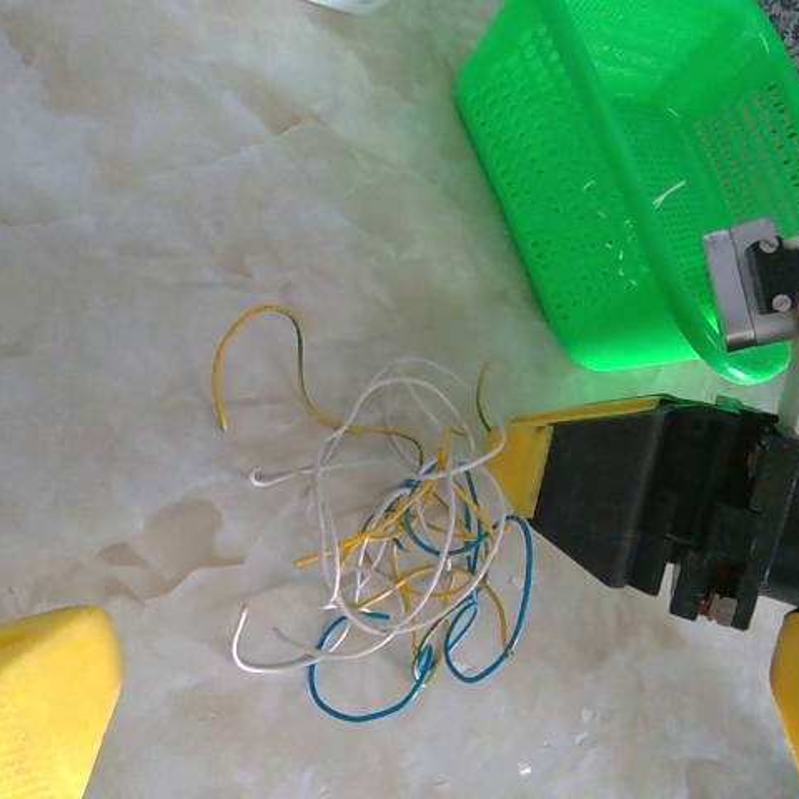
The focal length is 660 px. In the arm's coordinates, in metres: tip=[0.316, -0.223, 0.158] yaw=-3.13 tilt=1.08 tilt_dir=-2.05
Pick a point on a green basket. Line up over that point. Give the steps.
Green basket: at (630, 153)
Going straight down, the gripper lands at: (126, 672)
Error right in the picture ≈ 0.137 m
Error up in the picture ≈ 0.213 m
Picture right, in the arm's axes = (cos(yaw), sin(yaw)) = (cos(-3.13), sin(-3.13)) = (-1.000, -0.012)
Picture up, in the arm's axes = (-sin(yaw), cos(yaw)) = (0.012, -1.000)
Move = error right × picture right + error up × picture up = 0.137 × (-1.000, -0.012) + 0.213 × (0.012, -1.000) = (-0.134, -0.215) m
New position = tip + move = (0.316, -0.223) + (-0.134, -0.215) = (0.182, -0.438) m
Length of the move = √((-0.134)² + (-0.215)²) = 0.253 m
Lined up to begin with (within 0.02 m)? 0.253 ≥ 0.02, so no
